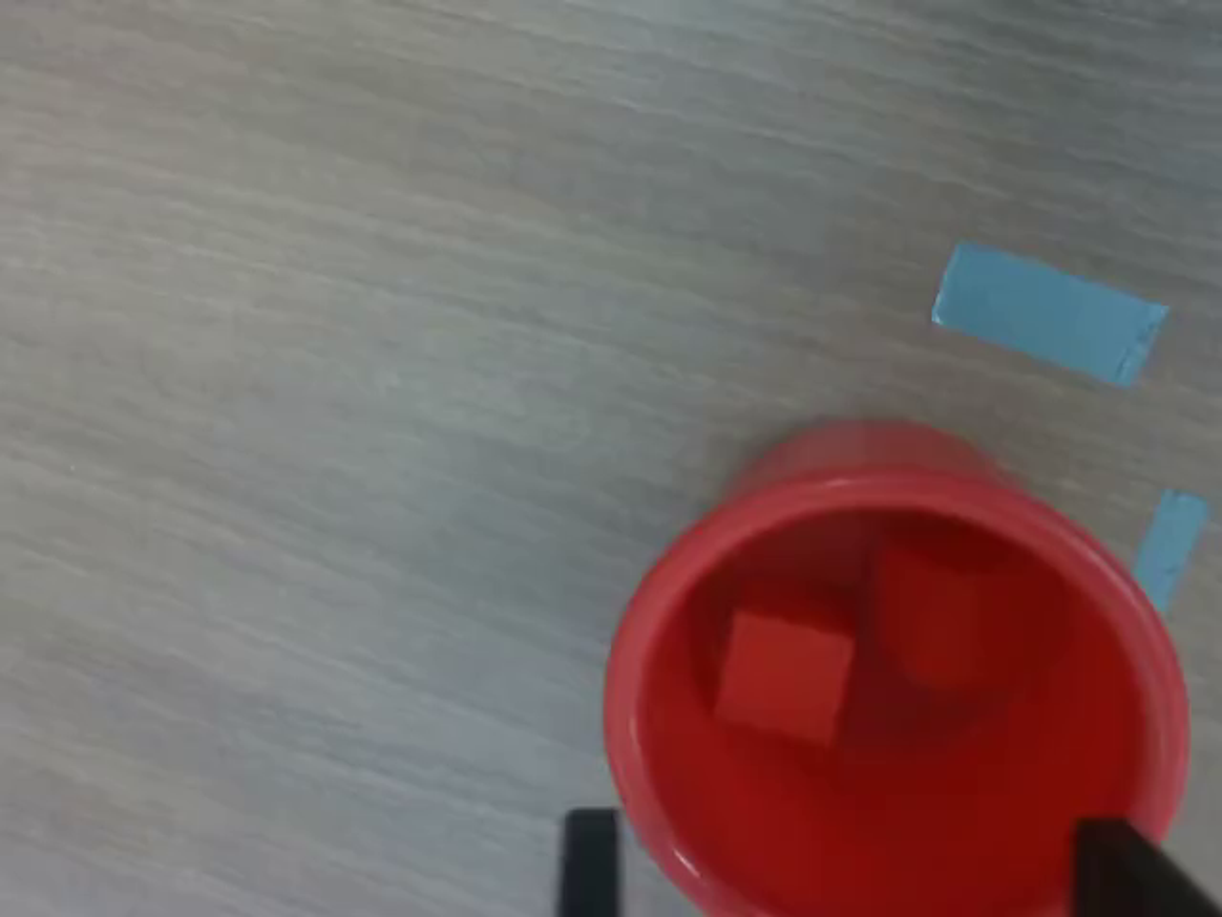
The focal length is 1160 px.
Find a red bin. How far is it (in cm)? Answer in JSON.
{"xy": [898, 698], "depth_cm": 26.8}
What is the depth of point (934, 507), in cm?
18.8
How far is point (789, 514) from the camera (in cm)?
18.8
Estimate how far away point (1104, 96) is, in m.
0.231
